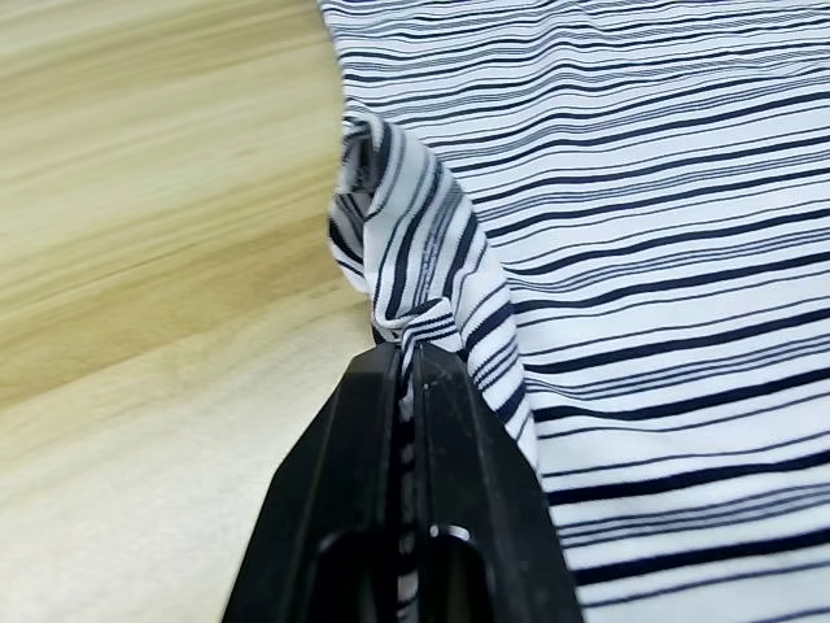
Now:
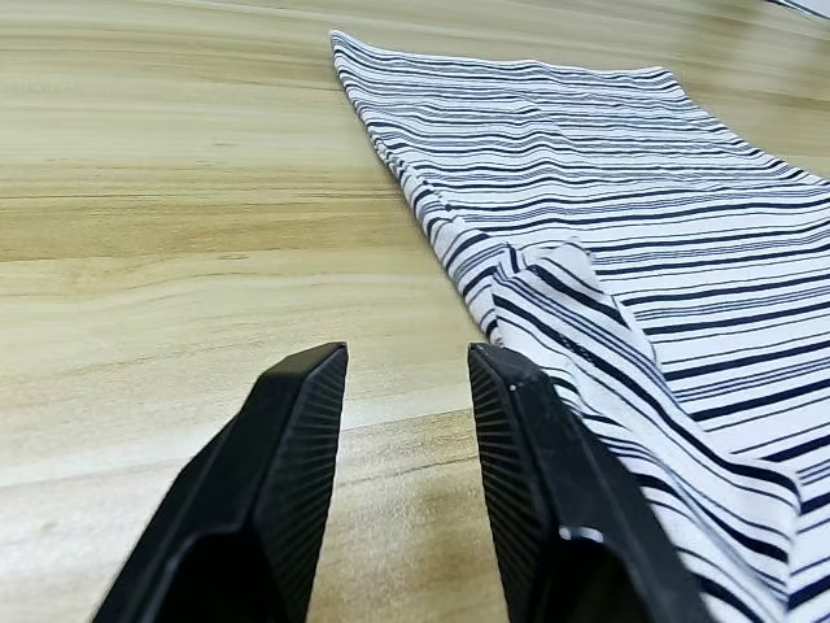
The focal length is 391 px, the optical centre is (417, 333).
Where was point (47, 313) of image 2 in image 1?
[166, 422]
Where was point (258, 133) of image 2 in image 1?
[276, 124]
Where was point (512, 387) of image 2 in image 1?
on the gripper
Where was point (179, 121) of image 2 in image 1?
[184, 138]
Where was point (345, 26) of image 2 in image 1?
out of view
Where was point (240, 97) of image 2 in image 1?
[235, 85]
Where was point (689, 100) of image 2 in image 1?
out of view
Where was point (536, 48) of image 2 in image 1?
out of view
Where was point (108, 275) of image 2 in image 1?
[207, 356]
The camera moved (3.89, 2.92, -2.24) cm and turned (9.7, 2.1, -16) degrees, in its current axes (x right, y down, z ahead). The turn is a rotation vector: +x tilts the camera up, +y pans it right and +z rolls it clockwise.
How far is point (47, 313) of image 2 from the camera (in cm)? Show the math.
In image 1: (166, 422)
Lens distortion: small
Without the rotation = (166, 422) rotated by (-9.7, -2.1, 16) degrees = (109, 416)
Disparity in y = 416 - 313 = 103 px
Pixels from centre = 416 - 333 = 83 px
Depth = (focal length * move down - pixels from centre * move ahead) / disparity = (391 * 2.92 - 83 * (-2.24)) / 103 = (1141.72 - (-185.92)) / 103 = 1327.64 / 103 = 12.9 cm
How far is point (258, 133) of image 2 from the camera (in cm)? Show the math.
In image 1: (276, 124)
Lens distortion: small
Without the rotation = (276, 124) rotated by (-9.7, -2.1, 16) degrees = (322, 171)
Disparity in x = 322 - 258 = 64 px
Pixels from centre = 322 - 417 = -95 px
Depth = (focal length * move right - pixels from centre * move ahead) / disparity = (391 * 3.89 - (-95) * (-2.24)) / 64 = (1520.99 - 212.8) / 64 = 1308.19 / 64 = 20.4 cm
